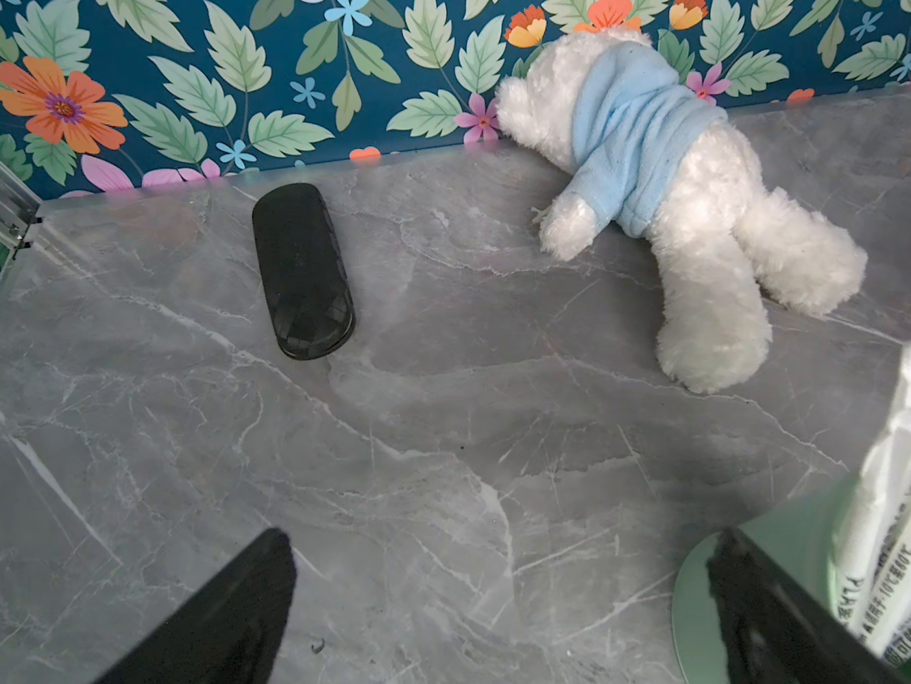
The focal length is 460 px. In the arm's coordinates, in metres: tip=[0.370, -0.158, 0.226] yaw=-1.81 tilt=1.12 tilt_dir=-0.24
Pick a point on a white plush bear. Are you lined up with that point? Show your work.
White plush bear: at (679, 186)
Where the gripper would land if it went straight down: (508, 623)
Error right in the picture ≈ 0.119 m
Error up in the picture ≈ 0.233 m
Picture right, in the arm's axes = (cos(yaw), sin(yaw)) = (cos(-1.81), sin(-1.81)) = (-0.237, -0.972)
Picture up, in the arm's axes = (-sin(yaw), cos(yaw)) = (0.972, -0.237)
Move = error right × picture right + error up × picture up = 0.119 × (-0.237, -0.972) + 0.233 × (0.972, -0.237) = (0.198, -0.171) m
New position = tip + move = (0.370, -0.158) + (0.198, -0.171) = (0.568, -0.329) m
Length of the move = √(0.198² + (-0.171)²) = 0.262 m
Lined up (within 0.02 m)? 0.262 ≥ 0.02, so no
